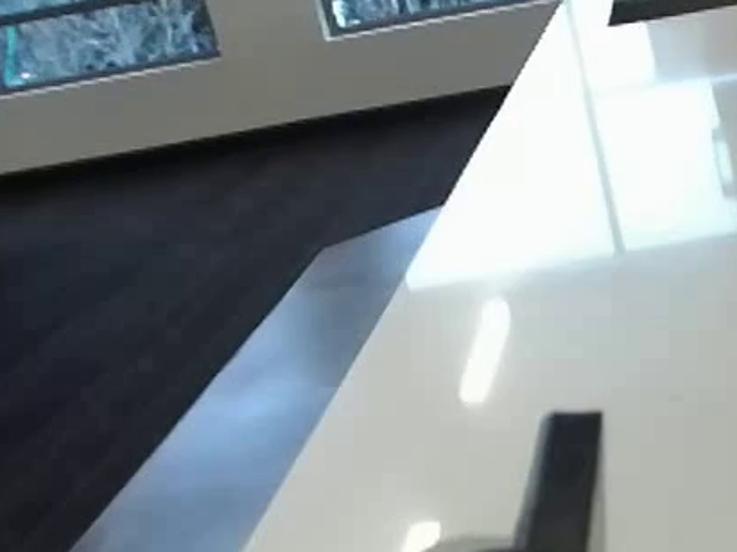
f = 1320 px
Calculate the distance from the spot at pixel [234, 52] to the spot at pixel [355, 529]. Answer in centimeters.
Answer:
475.2 cm
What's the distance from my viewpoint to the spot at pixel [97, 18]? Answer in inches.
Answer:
202.3 in
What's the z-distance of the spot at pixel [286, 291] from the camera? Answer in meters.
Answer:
3.328 m
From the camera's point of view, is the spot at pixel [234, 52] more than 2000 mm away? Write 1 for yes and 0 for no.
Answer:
1
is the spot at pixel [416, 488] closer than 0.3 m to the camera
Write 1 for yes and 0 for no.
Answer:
0
